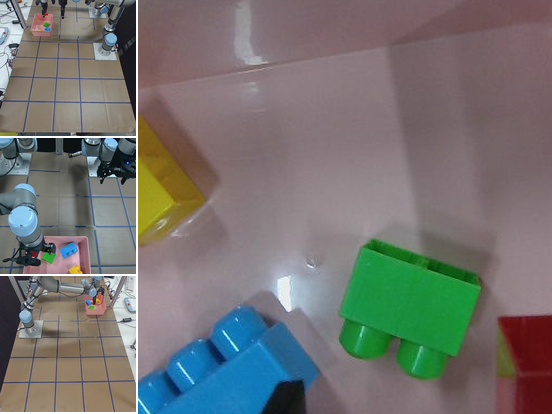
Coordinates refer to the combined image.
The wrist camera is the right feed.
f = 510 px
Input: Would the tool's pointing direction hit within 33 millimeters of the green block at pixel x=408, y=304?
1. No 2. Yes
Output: 2
